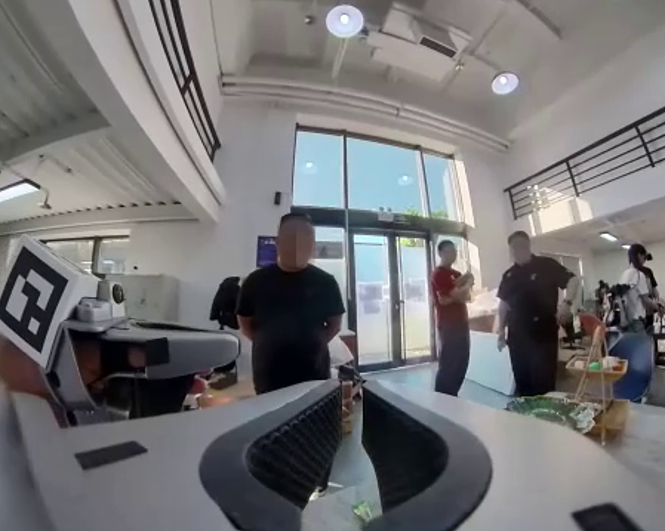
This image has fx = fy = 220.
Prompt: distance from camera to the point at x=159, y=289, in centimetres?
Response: 223.5 centimetres

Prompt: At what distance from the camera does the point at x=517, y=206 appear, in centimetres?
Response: 380.0 centimetres

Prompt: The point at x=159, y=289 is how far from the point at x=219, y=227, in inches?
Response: 43.9 inches

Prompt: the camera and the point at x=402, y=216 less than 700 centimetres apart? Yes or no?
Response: yes

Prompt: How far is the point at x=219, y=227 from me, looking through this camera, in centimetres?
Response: 290.1 centimetres

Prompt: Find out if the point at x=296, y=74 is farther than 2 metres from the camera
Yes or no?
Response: yes

